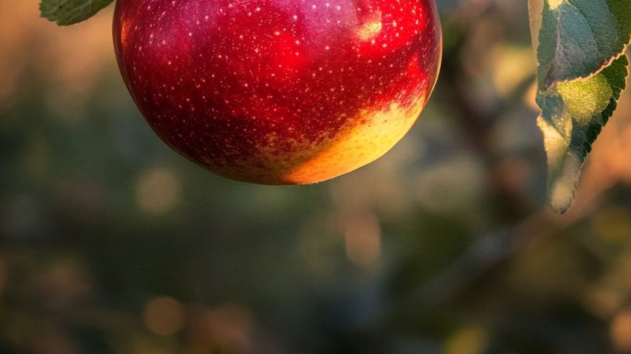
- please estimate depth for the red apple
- 12.1 inches
